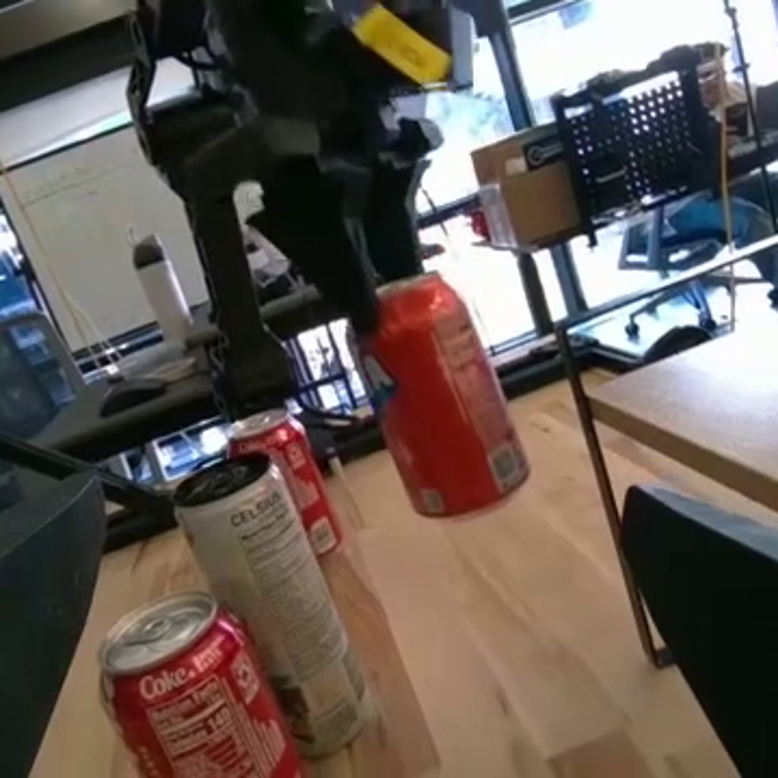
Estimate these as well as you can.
Give the lateral move that would center the gripper on the red can at pixel (193, 709). (in centimetres) Tell me briefly.
Estimate: 6.0 cm to the left.
How far does the TCP still need to travel forward to reach the level of the red can at pixel (193, 709)? (in centimetres) Tell me briefly.
Roughly 12.2 cm ahead of the tips.
Check the wrist cam and decide if the hand goes up or down to aim at the red can at pixel (193, 709). Tell me briefly.
Down in the wrist-cam view.
